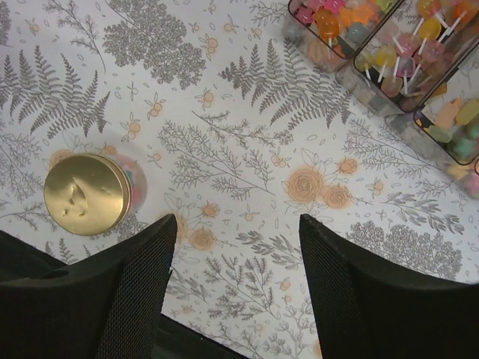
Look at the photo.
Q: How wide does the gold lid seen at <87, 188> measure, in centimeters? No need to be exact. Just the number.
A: 9
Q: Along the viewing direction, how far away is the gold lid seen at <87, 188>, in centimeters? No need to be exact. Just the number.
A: 29
